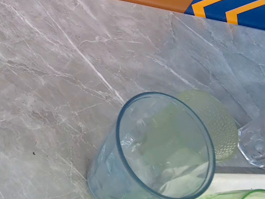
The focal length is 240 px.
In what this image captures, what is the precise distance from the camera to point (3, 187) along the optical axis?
25.4 centimetres

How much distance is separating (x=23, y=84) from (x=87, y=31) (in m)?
0.152

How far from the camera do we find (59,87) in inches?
13.42

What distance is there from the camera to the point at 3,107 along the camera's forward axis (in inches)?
11.49

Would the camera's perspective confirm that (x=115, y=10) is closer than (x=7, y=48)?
No

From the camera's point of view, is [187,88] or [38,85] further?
[187,88]

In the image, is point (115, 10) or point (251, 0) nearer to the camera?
point (115, 10)

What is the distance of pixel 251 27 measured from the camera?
64.8cm

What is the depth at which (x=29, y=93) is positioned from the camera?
0.316 m

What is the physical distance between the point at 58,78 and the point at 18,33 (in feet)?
0.324

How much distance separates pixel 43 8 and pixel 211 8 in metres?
0.370

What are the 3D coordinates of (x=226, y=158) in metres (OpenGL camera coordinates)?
(0.093, -0.057, -0.287)

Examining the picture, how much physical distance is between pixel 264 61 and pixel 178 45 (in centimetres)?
19.1

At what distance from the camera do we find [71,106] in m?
0.336

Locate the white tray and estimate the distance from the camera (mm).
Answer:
(256, 181), 407 mm

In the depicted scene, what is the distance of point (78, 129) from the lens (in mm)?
325

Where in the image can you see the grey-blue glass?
(153, 150)

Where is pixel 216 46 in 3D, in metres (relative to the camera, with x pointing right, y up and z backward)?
(0.156, 0.099, -0.528)

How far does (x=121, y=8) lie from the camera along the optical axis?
0.472 meters
